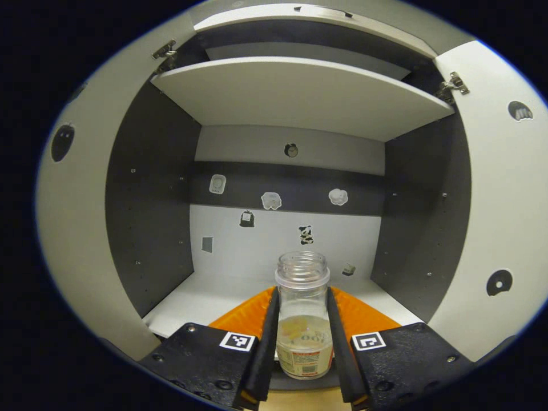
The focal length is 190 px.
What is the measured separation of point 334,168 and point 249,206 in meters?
0.22

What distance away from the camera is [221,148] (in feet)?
1.31

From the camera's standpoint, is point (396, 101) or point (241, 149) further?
point (241, 149)

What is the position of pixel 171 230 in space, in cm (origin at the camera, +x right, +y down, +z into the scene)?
(-21.5, 5.6, 33.4)

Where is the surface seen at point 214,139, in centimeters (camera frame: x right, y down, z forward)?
(-14.6, -17.6, 39.6)

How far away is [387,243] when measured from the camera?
0.35m

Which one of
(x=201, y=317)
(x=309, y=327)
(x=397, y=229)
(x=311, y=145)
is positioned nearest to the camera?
(x=309, y=327)

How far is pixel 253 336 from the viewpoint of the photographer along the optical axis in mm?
71

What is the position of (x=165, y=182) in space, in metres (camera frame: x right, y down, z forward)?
(-0.207, -0.049, 0.299)

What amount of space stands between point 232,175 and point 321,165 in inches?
8.07

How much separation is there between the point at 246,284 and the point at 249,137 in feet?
1.29

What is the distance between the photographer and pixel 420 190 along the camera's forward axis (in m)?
0.26

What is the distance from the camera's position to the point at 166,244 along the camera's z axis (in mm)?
315

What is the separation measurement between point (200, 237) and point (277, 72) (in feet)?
1.35

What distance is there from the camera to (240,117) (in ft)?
1.17

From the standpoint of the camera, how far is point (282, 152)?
0.40 metres

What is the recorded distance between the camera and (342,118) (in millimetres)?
308

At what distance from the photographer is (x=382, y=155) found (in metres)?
0.39

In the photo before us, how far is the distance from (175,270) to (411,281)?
48.5 centimetres

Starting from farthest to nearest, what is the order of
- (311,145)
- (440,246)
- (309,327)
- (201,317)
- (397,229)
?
(311,145) > (397,229) > (201,317) > (440,246) > (309,327)

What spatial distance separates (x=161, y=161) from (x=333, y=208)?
373 millimetres

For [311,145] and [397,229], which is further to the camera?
[311,145]

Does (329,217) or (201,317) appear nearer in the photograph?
(201,317)
